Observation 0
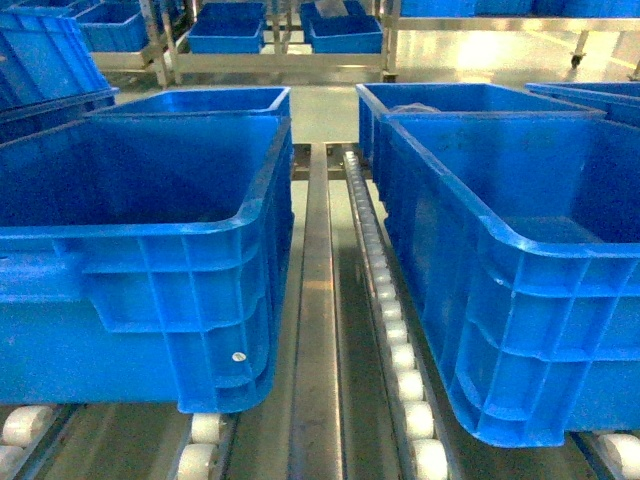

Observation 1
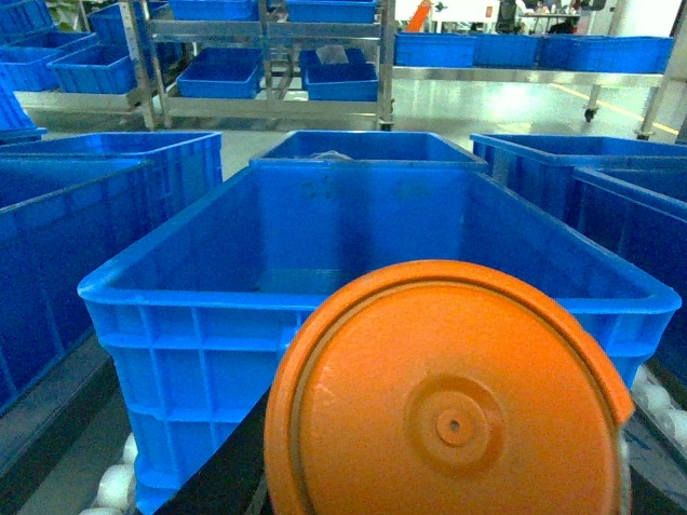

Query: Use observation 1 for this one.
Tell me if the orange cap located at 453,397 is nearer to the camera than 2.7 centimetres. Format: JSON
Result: {"estimate": false}
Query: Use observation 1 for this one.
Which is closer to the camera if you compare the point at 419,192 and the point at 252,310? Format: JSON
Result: {"estimate": "point at 252,310"}
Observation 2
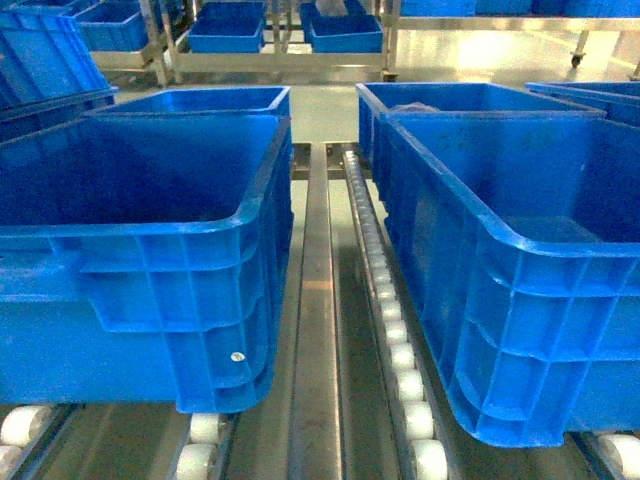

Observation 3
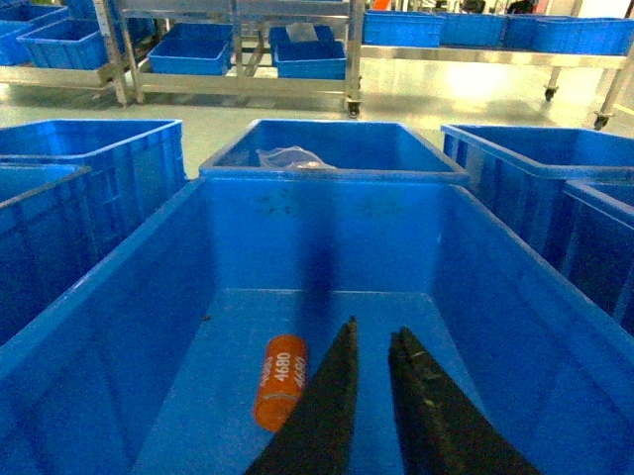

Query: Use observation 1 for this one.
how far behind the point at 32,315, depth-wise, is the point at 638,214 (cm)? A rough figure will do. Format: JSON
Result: {"estimate_cm": 8}
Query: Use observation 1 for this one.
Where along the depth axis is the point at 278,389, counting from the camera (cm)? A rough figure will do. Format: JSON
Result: {"estimate_cm": 6}
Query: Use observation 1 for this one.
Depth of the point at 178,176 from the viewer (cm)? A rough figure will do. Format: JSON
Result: {"estimate_cm": 81}
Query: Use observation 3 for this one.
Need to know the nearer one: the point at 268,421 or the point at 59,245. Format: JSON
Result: {"estimate": "point at 268,421"}
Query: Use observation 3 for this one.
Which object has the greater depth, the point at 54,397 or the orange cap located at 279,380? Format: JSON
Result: {"estimate": "orange cap located at 279,380"}
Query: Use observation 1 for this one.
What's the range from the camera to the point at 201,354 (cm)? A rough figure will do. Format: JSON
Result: {"estimate_cm": 23}
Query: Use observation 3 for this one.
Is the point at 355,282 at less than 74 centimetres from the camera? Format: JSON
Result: {"estimate": true}
